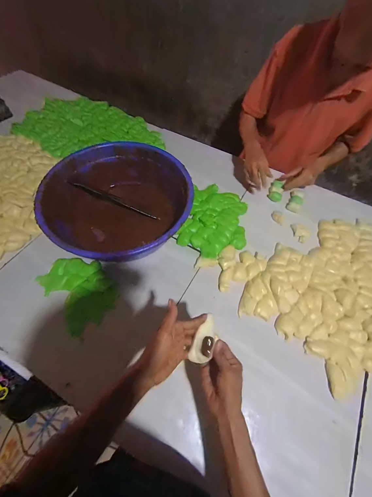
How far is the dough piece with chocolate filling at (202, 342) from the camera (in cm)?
37.6
